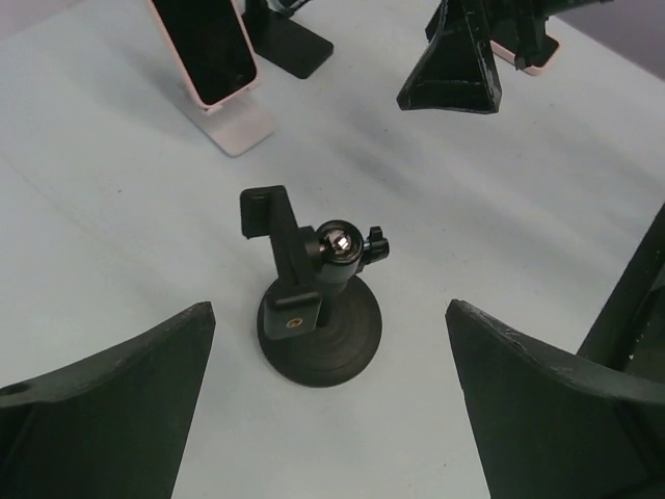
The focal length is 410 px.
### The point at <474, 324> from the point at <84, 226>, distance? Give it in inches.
About 15.4 in

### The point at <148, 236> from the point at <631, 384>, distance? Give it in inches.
About 15.6 in

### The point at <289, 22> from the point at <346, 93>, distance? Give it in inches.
About 5.1 in

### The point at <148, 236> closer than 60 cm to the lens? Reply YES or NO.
YES

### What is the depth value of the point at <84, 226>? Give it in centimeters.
About 38.7 cm

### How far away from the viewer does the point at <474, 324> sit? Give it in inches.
About 4.8 in

